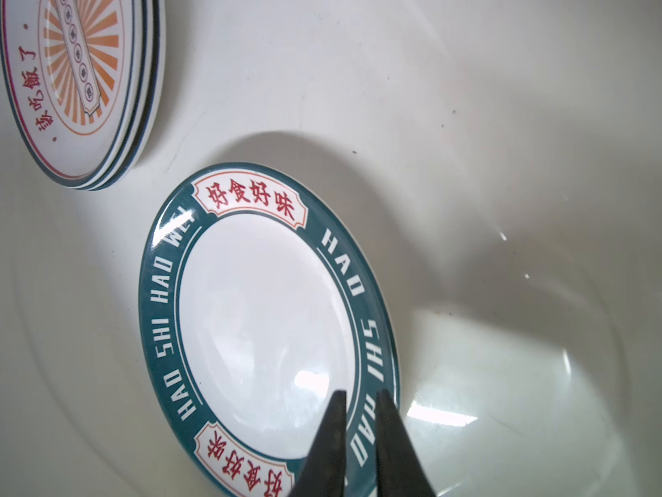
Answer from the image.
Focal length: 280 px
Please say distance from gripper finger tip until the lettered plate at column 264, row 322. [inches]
That's about 3.3 in.

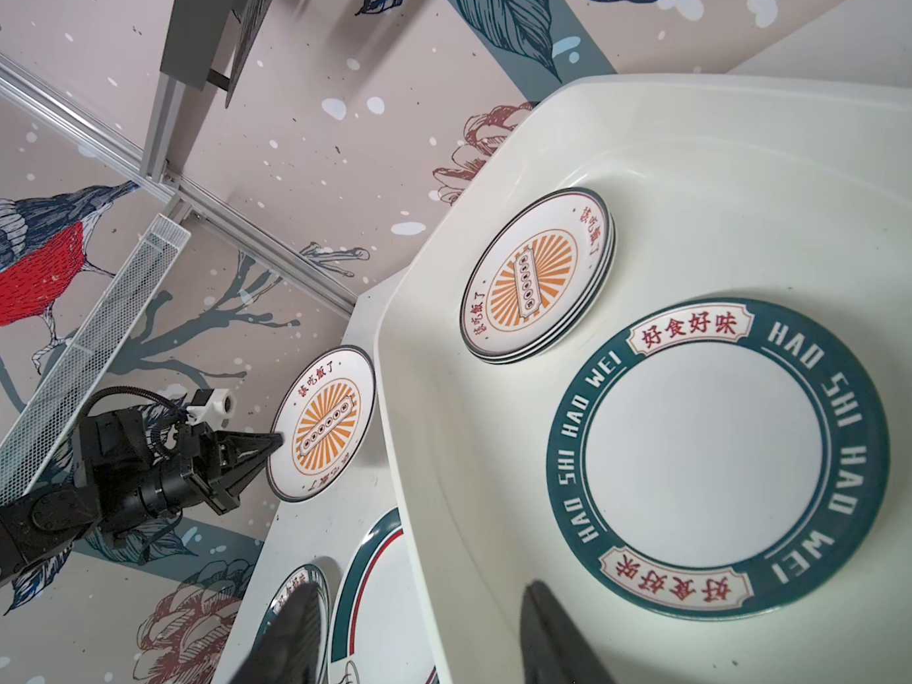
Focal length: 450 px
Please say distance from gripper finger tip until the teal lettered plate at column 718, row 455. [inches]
That's about 9.1 in.

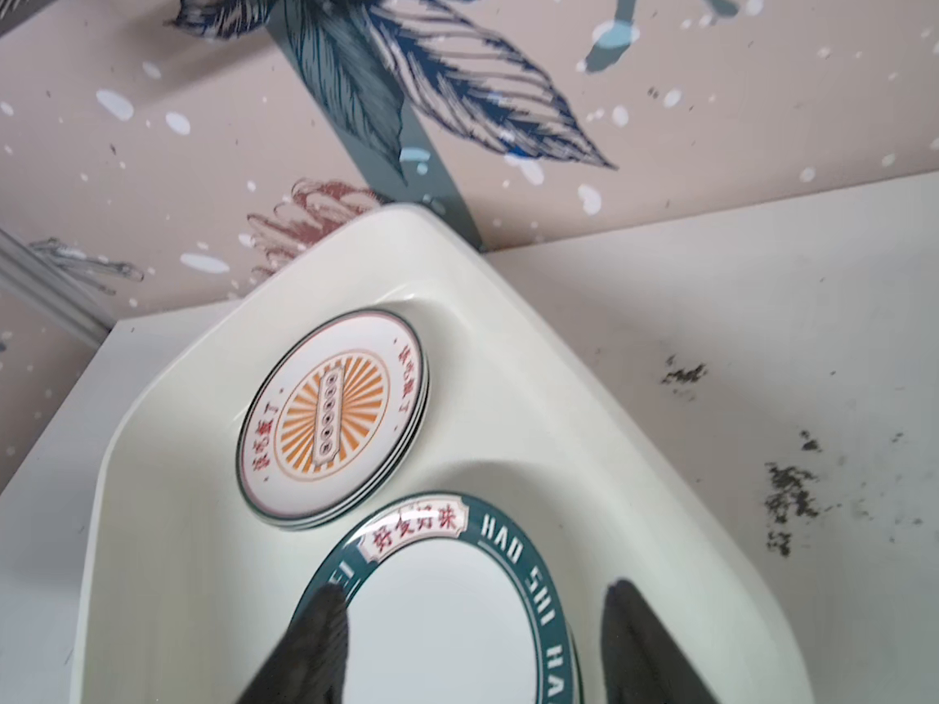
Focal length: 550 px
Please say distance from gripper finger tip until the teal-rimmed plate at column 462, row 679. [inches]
That's about 10.2 in.

